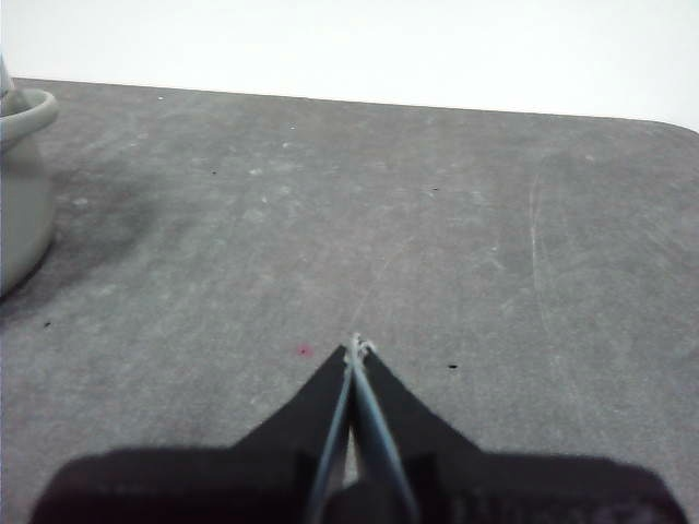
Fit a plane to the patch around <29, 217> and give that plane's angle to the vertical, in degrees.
4
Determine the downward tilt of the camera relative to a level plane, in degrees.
34
